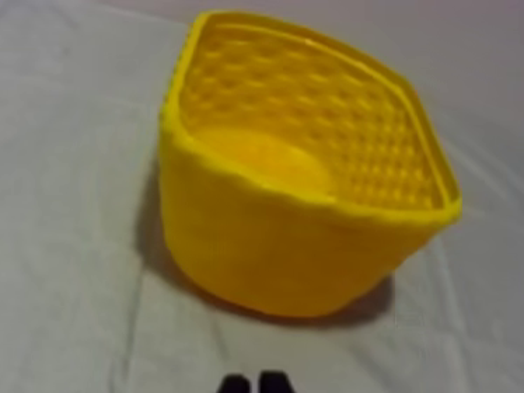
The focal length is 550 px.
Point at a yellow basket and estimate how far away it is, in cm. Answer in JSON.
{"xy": [314, 169], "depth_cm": 43.9}
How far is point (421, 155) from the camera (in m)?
0.352
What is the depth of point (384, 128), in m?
0.397
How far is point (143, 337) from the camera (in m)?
0.287
